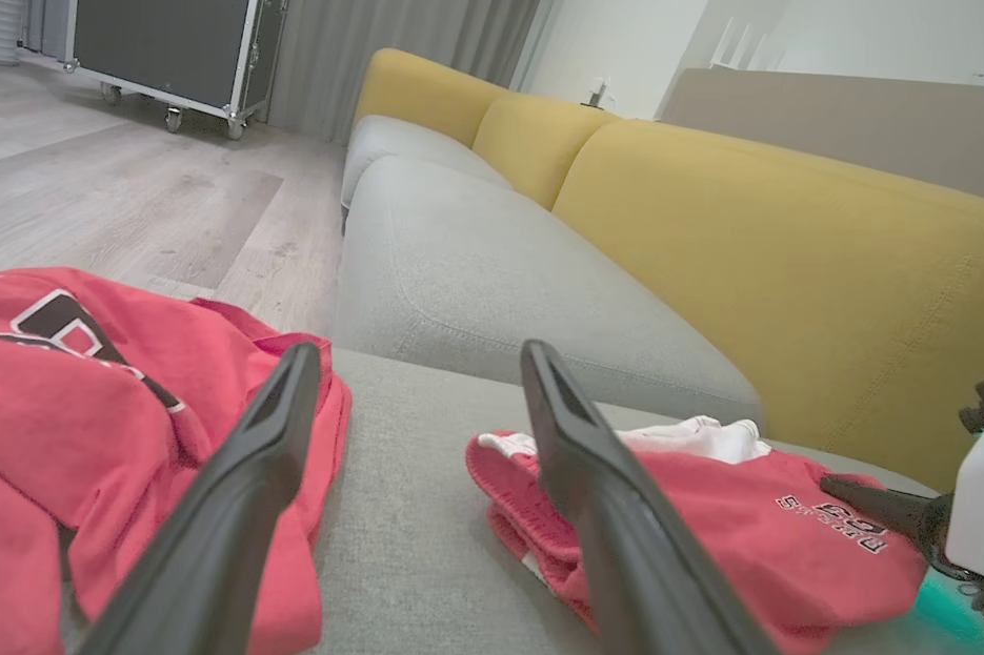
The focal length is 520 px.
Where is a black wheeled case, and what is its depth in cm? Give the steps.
Position in the image: (174, 12)
Endpoints: (75, 18), (256, 28)
Size in pixels = √((256 − 75)² + (28 − 18)²) = 181 px
Real size ≈ 73.0 cm
Depth = focal length × real size / size in pixels = 520 × 73.0 / 181 = 209.7 cm
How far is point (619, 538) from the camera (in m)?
0.066
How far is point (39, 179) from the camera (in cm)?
138.2
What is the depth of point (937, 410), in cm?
63.8
